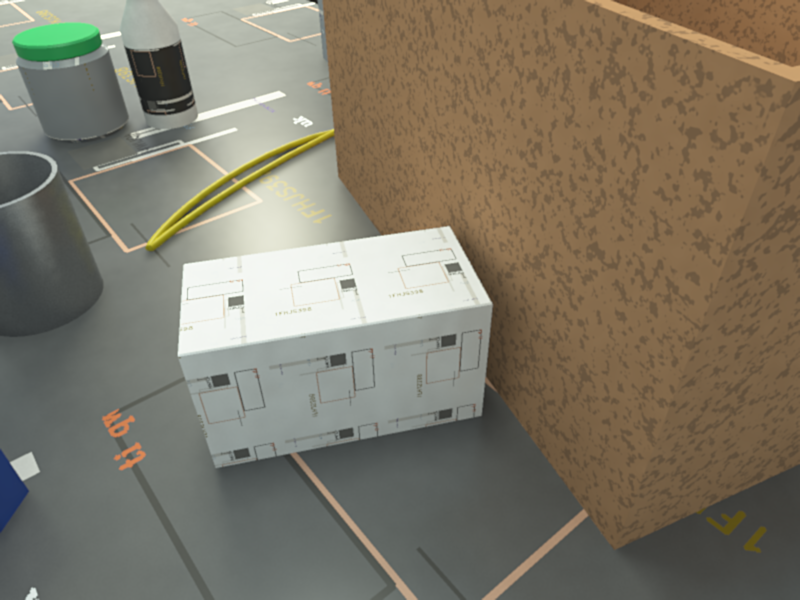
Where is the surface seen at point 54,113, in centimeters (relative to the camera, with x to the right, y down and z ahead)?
(-34.2, -18.5, 61.7)

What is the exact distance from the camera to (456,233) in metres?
0.36

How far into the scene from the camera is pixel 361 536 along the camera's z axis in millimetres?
299

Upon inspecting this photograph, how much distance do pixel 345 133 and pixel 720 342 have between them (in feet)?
1.23

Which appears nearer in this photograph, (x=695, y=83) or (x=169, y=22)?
(x=695, y=83)

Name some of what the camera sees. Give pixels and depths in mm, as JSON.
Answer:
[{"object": "box", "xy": [333, 343], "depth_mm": 294}]

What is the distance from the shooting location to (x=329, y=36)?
0.49 metres

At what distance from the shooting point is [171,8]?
3.414 feet

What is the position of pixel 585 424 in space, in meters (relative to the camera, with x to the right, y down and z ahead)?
(0.085, 0.057, 0.285)

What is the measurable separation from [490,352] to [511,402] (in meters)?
0.03

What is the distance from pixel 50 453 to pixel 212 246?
0.20 metres

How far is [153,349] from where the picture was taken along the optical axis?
40.2 cm

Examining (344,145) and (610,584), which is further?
(344,145)

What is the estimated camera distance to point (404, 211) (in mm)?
435

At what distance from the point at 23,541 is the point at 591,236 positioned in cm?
29.8

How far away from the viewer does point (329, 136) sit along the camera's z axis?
0.64m

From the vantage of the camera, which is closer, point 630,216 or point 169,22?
point 630,216

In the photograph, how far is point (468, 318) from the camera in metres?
0.30
